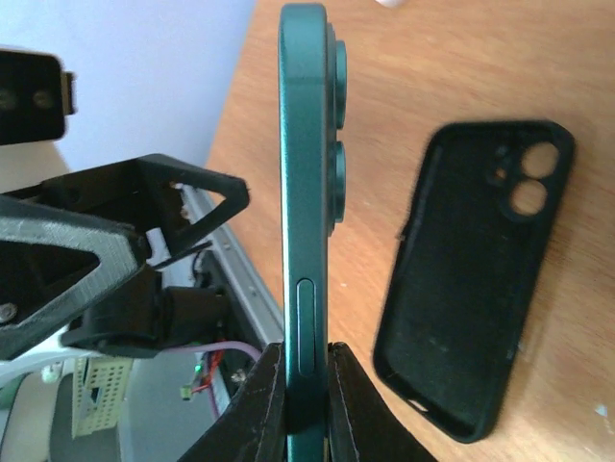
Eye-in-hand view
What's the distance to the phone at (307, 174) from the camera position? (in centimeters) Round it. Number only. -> 6
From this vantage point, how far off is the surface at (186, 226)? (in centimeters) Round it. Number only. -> 24
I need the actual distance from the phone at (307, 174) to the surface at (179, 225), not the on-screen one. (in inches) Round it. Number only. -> 8
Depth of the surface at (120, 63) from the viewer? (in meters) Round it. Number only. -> 0.53
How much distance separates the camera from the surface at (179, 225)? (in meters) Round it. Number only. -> 0.24
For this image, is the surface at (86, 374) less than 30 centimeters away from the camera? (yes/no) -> no
